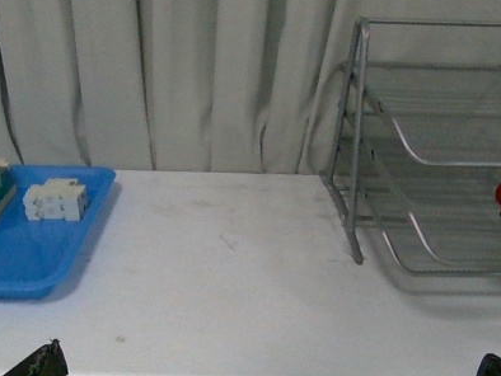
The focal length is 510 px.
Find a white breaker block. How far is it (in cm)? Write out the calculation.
Position in the image: (57, 200)
Endpoints: (23, 200), (87, 200)
Size in the image = 87 - 23 = 64 px
Physical size ~ 8.4 cm
Distance = focal length * physical size / size in the image = 510 * 8.4 / 64 = 66.9 cm
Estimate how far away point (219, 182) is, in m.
0.812
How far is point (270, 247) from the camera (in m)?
0.643
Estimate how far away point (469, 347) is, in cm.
49.0
